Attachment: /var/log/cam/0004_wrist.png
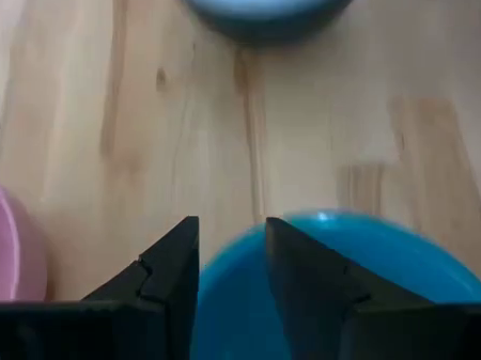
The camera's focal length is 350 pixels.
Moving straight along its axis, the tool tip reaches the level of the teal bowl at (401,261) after 6.1 centimeters.
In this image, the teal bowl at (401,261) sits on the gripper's right.
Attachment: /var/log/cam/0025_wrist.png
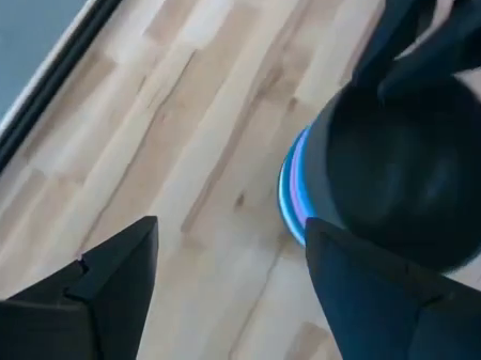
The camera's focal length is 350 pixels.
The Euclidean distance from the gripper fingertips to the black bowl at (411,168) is 22.7 centimeters.
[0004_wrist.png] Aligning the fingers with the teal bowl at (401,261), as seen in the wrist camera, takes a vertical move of 5.3 centimeters down.
